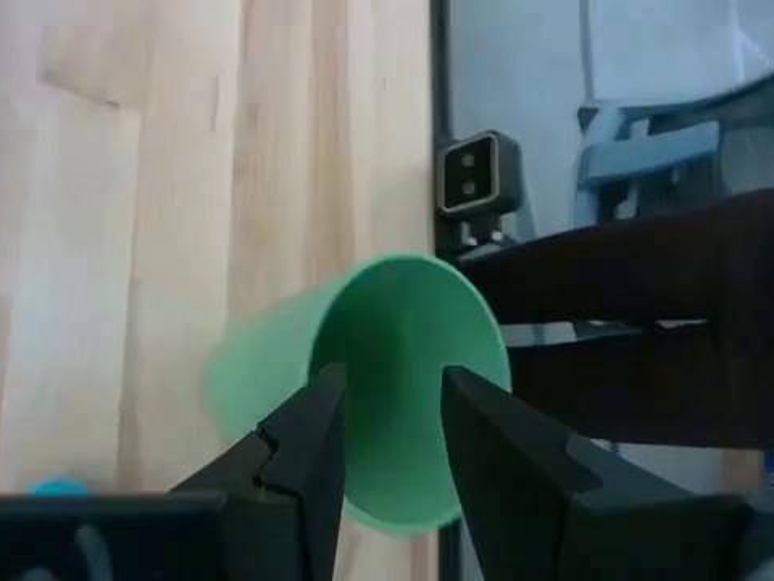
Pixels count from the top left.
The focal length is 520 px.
(1) Along the approach axis only, how far from the fingertips to the green cup @ x=397, y=321? Use meters. Reply in plain English.
Solution: The green cup @ x=397, y=321 lies ahead of the gripper tips, along the gripper axis, by 0.11 m.
